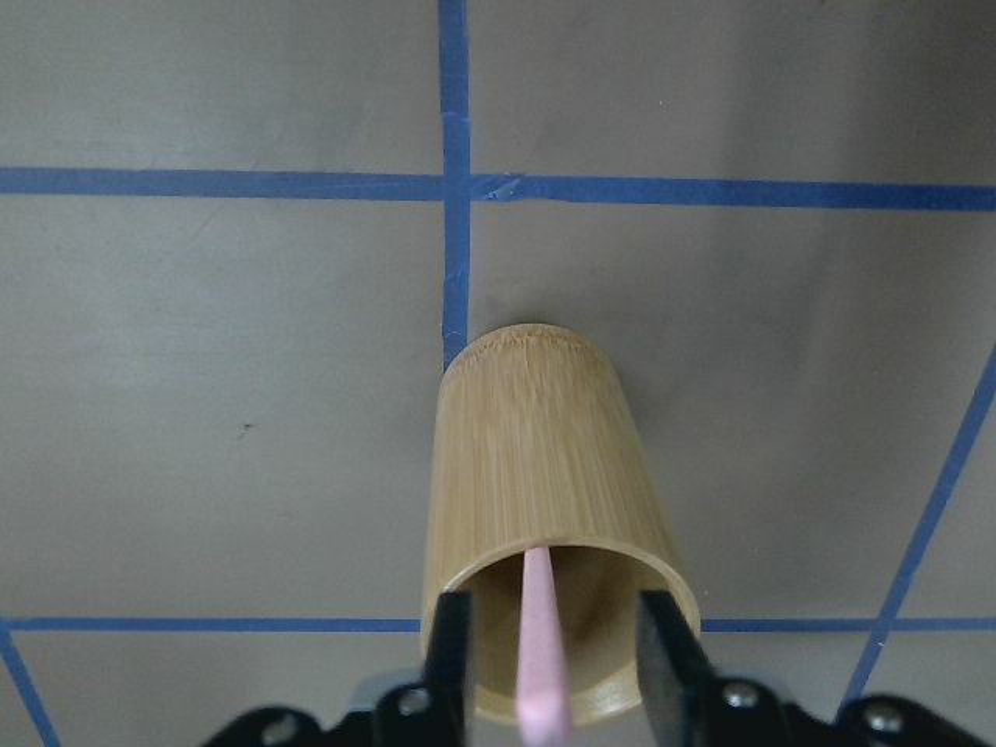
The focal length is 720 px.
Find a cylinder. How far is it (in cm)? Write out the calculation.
Pixel: (537, 452)
Endpoints: (425, 567), (654, 488)
Apparent size = √((654 - 425)² + (567 - 488)²) = 242 px
Actual size ≈ 7.6 cm
Depth = focal length · actual size / apparent size = 720 · 7.6 / 242 = 22.6 cm
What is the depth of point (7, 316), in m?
0.29
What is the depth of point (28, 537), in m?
0.35
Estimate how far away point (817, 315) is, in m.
0.30
